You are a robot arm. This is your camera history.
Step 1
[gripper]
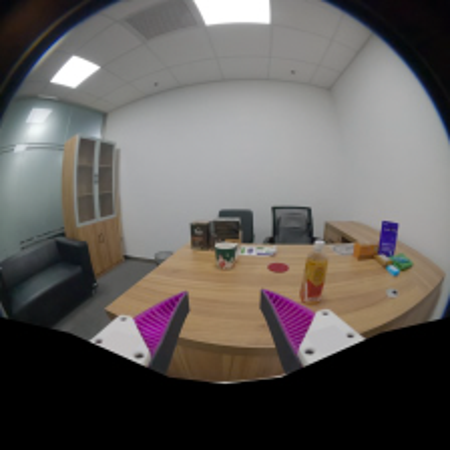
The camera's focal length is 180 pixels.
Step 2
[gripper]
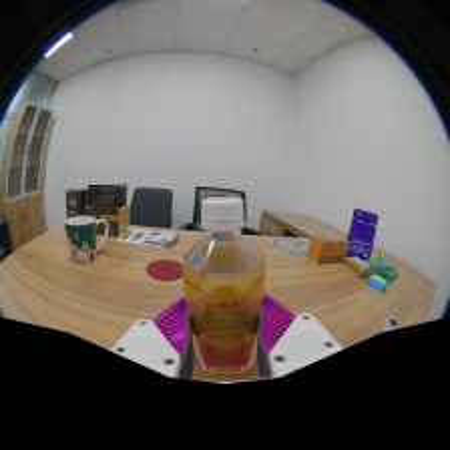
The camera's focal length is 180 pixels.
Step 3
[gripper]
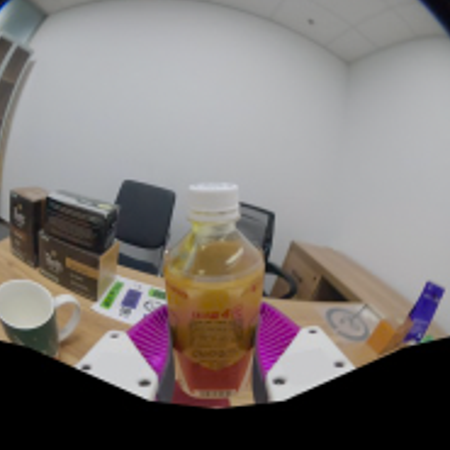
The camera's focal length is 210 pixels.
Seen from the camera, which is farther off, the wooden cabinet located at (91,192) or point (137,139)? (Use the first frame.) Point (137,139).
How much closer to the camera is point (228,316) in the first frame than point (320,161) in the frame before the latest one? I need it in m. 0.9m.
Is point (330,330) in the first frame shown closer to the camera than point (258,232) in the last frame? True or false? True.
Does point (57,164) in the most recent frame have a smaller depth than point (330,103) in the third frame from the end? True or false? True.
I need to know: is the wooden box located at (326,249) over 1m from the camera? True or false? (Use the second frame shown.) False.
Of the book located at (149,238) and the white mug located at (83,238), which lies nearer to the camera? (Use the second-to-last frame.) The white mug.
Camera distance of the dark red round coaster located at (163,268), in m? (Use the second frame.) About 0.4m.
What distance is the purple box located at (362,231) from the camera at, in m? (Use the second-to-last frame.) About 0.5m.
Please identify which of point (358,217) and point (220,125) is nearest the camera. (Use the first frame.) Point (358,217).
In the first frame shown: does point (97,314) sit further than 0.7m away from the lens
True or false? True.
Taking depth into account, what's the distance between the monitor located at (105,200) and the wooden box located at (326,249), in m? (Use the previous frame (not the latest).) About 0.7m.
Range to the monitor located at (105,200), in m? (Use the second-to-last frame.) About 0.4m.
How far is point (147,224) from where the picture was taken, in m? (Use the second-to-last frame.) About 1.4m.
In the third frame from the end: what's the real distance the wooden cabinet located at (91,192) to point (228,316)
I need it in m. About 2.2m.
